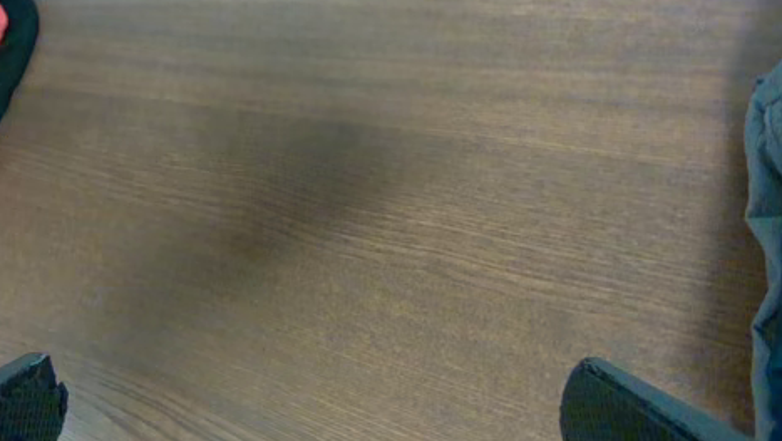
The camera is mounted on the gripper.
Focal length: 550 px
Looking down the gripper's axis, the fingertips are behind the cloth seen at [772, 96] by 228 mm.
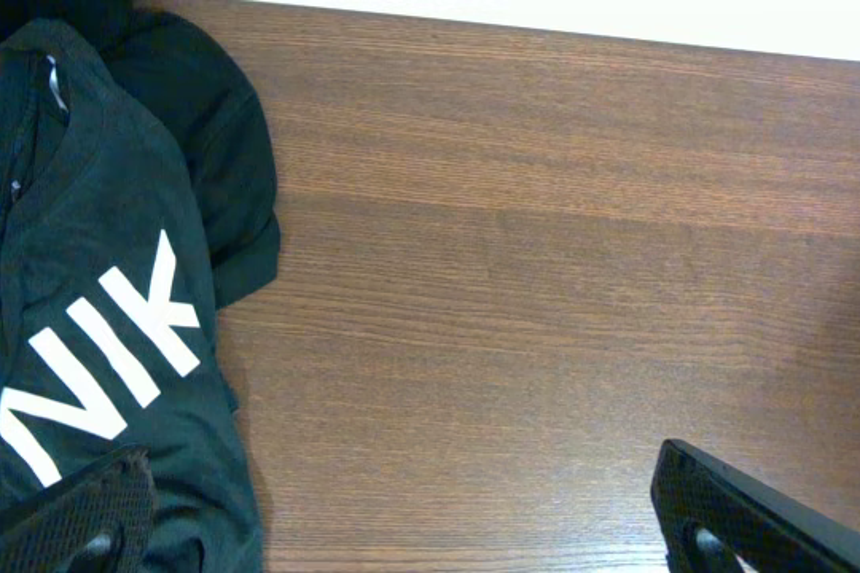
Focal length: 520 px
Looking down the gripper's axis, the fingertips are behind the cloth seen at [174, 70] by 336 mm.
